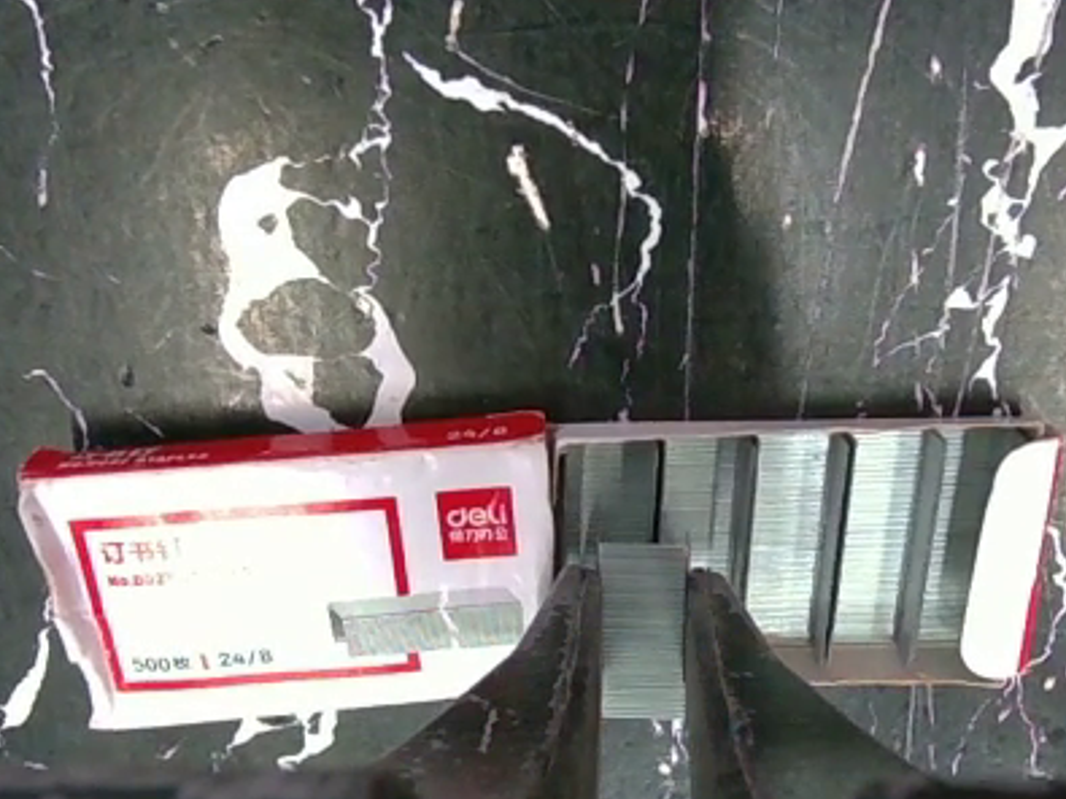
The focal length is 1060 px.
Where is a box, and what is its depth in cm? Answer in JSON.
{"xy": [357, 565], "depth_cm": 14.4}
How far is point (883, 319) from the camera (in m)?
0.148
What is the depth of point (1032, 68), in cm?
13.7
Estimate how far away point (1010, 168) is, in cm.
14.2
